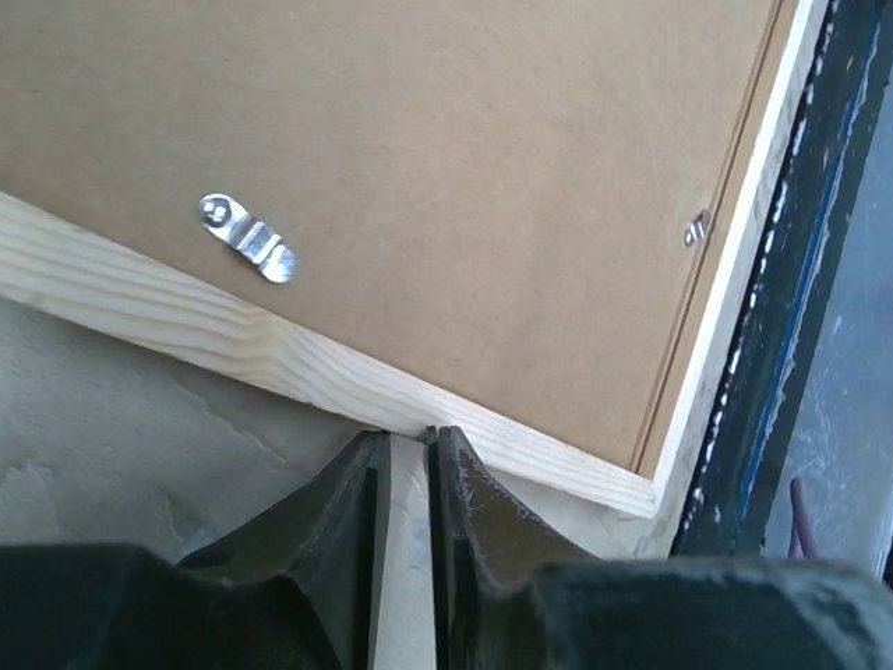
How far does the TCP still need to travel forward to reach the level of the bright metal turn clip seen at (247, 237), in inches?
Approximately 0.7 in

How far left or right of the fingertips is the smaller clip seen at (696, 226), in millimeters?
Right 118 mm

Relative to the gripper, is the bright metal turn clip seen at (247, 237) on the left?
Yes

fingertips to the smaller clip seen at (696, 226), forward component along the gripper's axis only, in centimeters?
Approximately 12.9 cm

